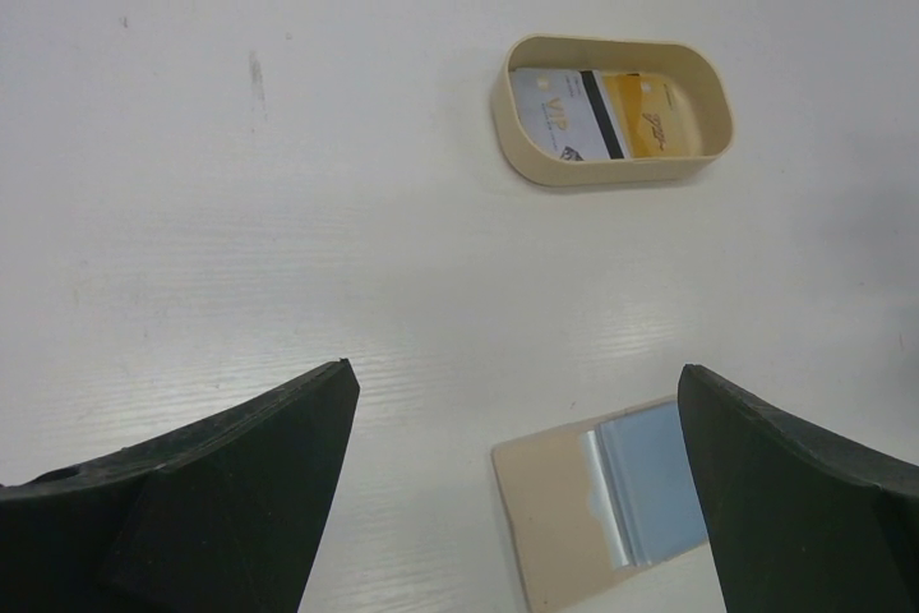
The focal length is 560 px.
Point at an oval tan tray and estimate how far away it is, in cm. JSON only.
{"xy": [669, 60], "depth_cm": 45.3}
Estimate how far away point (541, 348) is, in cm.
37.9
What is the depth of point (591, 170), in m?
0.395
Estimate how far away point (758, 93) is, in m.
0.521
